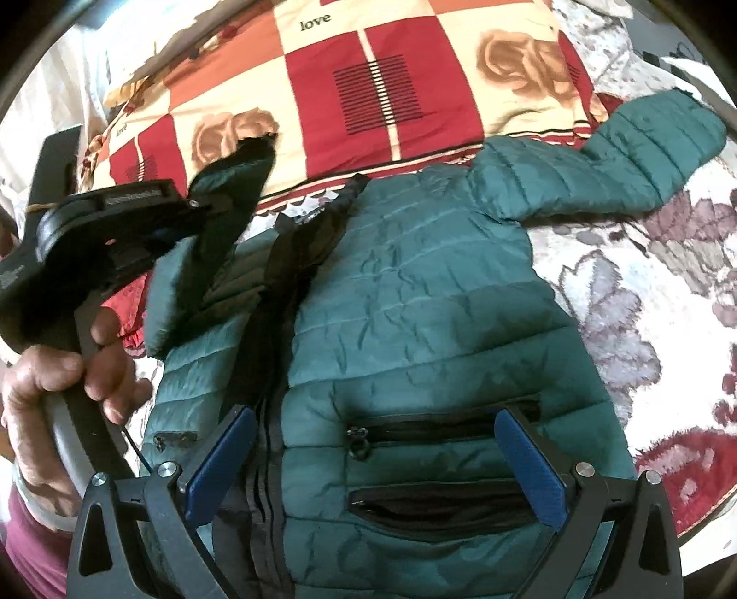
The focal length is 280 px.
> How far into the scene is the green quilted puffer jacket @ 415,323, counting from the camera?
18.6 cm.
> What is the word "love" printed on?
the patterned red, orange and cream fabric
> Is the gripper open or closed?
The gripper is open, with its two blue-padded jaws held apart.
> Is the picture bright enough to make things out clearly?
Yes, the scene is bright and most things are easy to make out.
